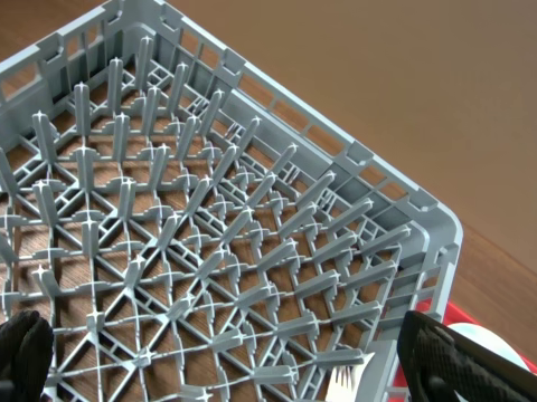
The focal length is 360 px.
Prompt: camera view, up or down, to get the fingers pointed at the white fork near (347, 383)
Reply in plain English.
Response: In the gripper's camera frame, the direction toward the white fork near (347, 383) is down.

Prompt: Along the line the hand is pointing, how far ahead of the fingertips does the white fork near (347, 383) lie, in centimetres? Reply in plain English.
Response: The remaining forward travel before the fingers are even with the white fork near (347, 383) is 18.8 centimeters.

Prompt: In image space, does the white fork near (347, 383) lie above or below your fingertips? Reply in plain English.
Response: The white fork near (347, 383) appears below the fingertips in the photo.

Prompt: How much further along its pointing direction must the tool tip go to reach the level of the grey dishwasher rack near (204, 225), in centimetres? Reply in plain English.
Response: To be level with the grey dishwasher rack near (204, 225), the gripper must still advance 30.1 centimeters.

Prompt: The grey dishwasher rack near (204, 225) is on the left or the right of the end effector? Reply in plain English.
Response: From the hand's current position, the grey dishwasher rack near (204, 225) is to the left.

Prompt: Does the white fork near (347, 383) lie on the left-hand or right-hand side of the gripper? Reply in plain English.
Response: To bring the tool in line with the white fork near (347, 383), nudge it right.

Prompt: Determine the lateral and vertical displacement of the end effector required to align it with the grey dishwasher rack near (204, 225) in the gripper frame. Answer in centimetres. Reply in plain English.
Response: In the tool frame, pointing the fingers straight at the grey dishwasher rack near (204, 225) calls for a shift of 2.5 centimeters to the left and 14.1 centimeters down.

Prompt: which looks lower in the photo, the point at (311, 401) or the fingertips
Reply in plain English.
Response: The point at (311, 401) is lower in the photo.

